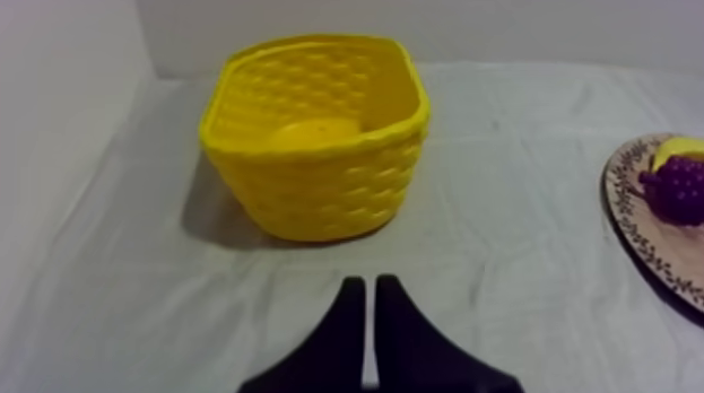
Seen from the camera, the spot at pixel [494, 165] lies at a depth of 18.3 inches.
Between the spot at pixel [489, 230] and the spot at pixel [103, 190], the greater distance from the camera belongs to the spot at pixel [103, 190].
The depth at the spot at pixel [547, 360] is 11.1 inches.
Comparing how far the spot at pixel [332, 209] and the spot at pixel [72, 103] are from the camera, the nearer is the spot at pixel [332, 209].
